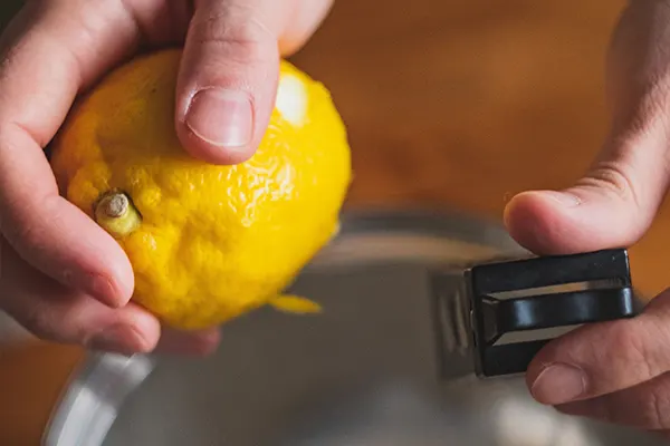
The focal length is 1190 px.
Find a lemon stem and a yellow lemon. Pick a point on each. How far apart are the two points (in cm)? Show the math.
Lemon stem: at (117, 214), depth ≈ 27.1 cm
Yellow lemon: at (203, 203), depth ≈ 27.4 cm
Difference across the image ≈ 1.9 cm
Depth difference = 27.4 - 27.1 = 0.3 cm
Total distance = sqrt(difference across the image^2 + depth difference^2) = sqrt(1.9^2 + 0.3^2) = 1.9 cm
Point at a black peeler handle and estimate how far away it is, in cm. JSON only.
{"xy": [542, 304], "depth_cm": 27.0}
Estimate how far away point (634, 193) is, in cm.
30.8
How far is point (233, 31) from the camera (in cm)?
29.4
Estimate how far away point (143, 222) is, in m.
0.275
